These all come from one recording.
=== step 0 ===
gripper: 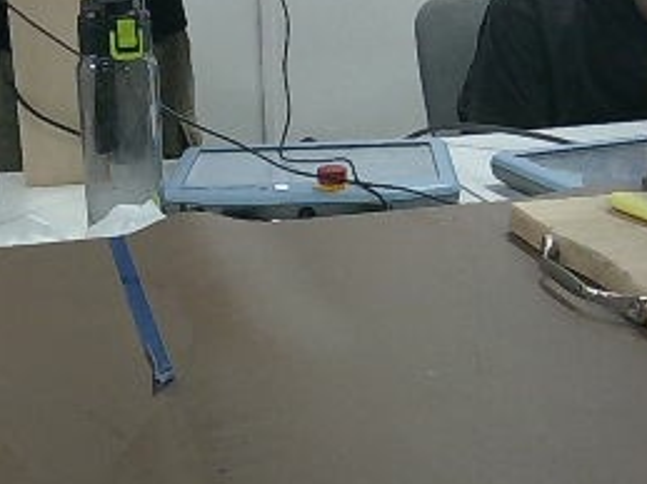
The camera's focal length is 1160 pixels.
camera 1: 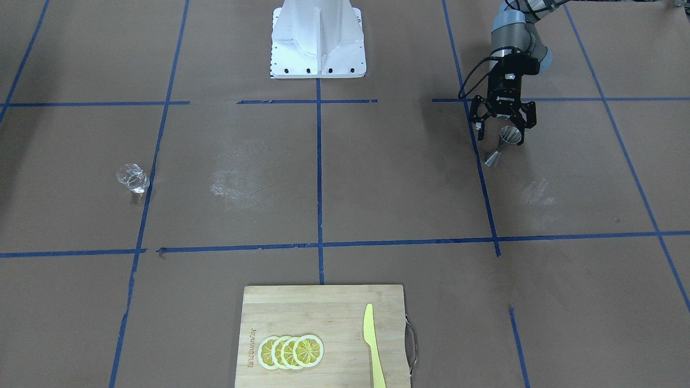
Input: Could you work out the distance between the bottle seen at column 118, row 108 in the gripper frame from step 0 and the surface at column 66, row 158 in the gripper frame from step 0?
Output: around 0.37m
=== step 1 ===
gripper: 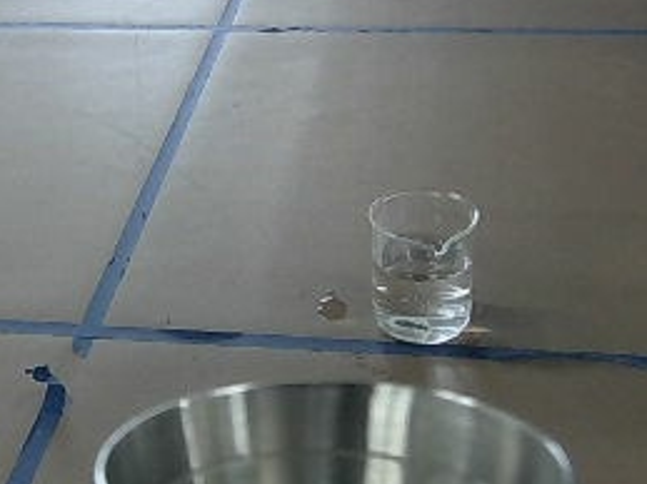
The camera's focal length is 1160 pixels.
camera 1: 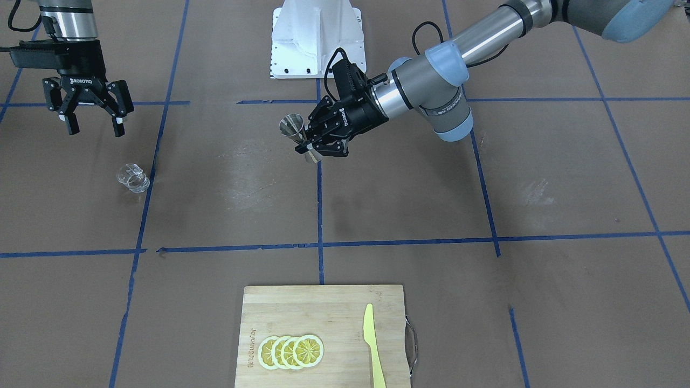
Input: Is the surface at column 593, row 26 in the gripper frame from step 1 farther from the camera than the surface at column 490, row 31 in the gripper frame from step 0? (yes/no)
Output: no
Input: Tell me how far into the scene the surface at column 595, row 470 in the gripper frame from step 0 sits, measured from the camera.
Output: around 0.43m
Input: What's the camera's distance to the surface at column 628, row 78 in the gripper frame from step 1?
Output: around 0.80m
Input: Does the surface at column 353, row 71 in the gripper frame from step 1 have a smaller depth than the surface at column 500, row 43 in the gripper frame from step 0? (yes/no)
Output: yes
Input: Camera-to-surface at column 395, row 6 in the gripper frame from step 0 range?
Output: around 2.75m
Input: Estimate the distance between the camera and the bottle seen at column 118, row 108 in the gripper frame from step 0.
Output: around 0.96m
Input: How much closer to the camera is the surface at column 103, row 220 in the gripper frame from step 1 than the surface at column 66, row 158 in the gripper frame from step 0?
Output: 0.66m
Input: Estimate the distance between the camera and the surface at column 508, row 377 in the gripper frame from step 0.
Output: around 0.51m
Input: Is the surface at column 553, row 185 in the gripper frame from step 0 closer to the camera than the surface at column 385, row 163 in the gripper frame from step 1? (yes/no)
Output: no
